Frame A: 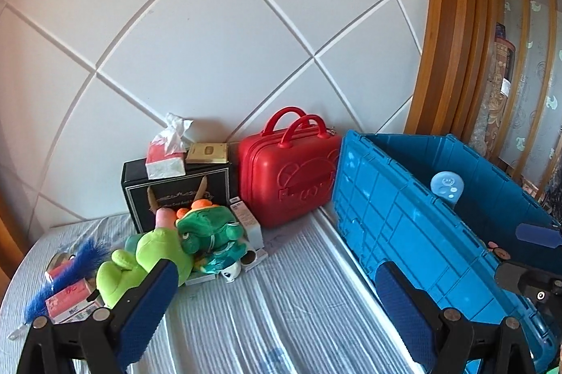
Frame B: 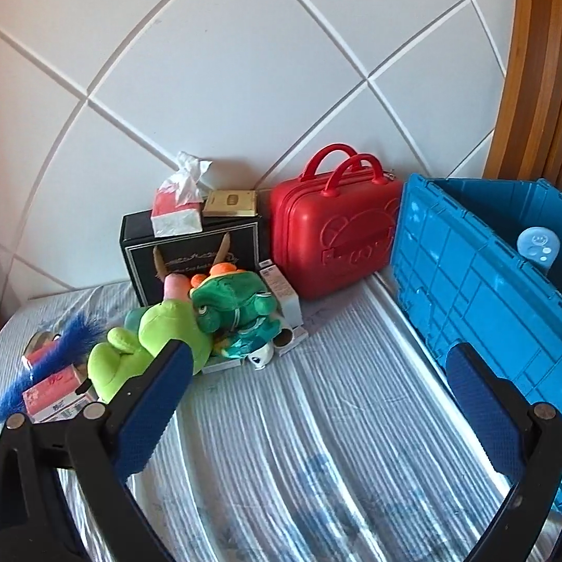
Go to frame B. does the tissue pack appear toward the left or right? left
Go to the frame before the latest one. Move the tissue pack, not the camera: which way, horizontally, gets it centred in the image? right
